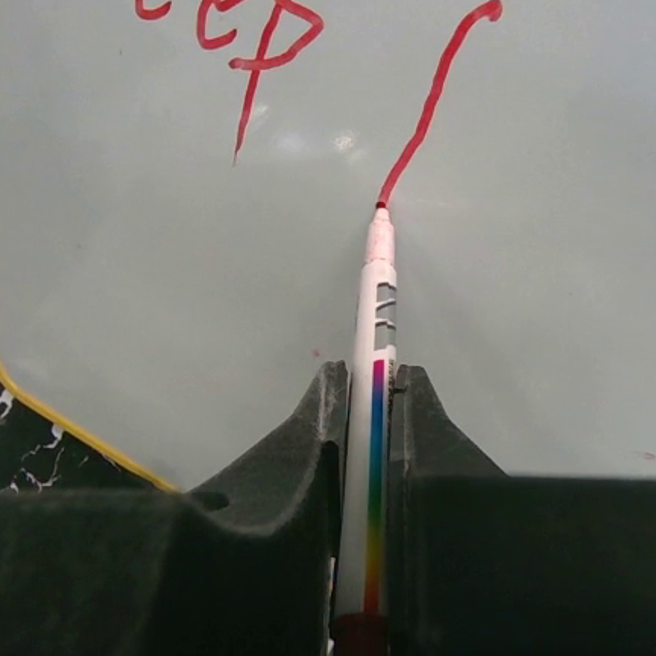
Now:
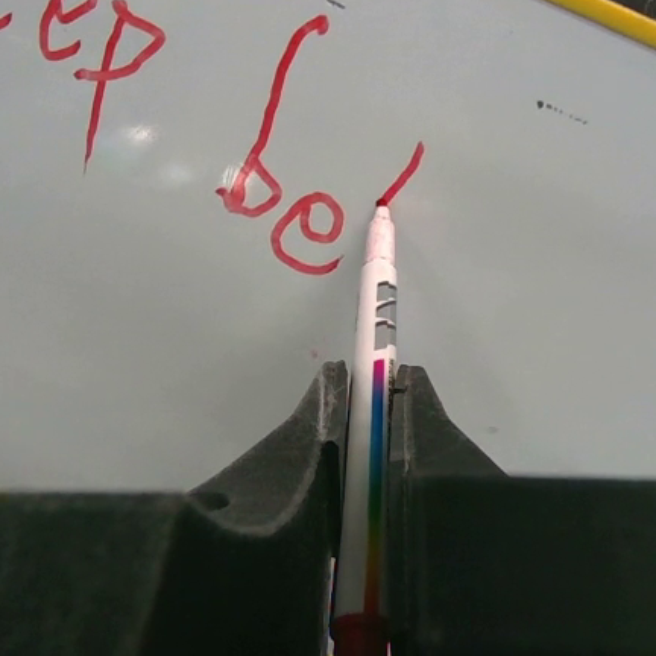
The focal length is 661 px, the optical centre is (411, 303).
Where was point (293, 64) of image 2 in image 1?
[459, 53]
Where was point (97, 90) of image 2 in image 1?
[251, 79]
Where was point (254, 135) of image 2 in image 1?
[412, 128]
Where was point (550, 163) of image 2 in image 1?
out of view
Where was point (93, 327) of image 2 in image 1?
[236, 317]
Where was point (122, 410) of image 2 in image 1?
[259, 400]
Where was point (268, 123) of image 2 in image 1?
[427, 116]
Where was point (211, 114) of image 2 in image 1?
[367, 105]
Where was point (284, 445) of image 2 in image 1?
on the gripper
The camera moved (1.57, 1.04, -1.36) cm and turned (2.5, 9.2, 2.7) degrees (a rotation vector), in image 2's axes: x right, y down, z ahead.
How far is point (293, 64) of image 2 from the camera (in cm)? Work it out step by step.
Match in image 1: (459, 53)
Lens distortion: small
Without the rotation = (459, 53) rotated by (-2.5, -9.2, -2.7) degrees = (342, 85)
Shift in x = 342 - 293 = 49 px
Pixels from centre = 342 - 411 = -69 px
Depth = (focal length × move right - pixels from centre × move ahead) / shift = (661 × 1.57 - (-69) × (-1.36)) / 49 = (1037.77 - 93.84) / 49 = 943.93 / 49 = 19.3 cm
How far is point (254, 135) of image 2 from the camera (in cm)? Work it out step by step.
Match in image 1: (412, 128)
Lens distortion: small
Without the rotation = (412, 128) rotated by (-2.5, -9.2, -2.7) degrees = (298, 159)
Shift in x = 298 - 254 = 44 px
Pixels from centre = 298 - 411 = -113 px
Depth = (focal length × move right - pixels from centre × move ahead) / shift = (661 × 1.57 - (-113) × (-1.36)) / 44 = (1037.77 - 153.68) / 44 = 884.09 / 44 = 20.1 cm
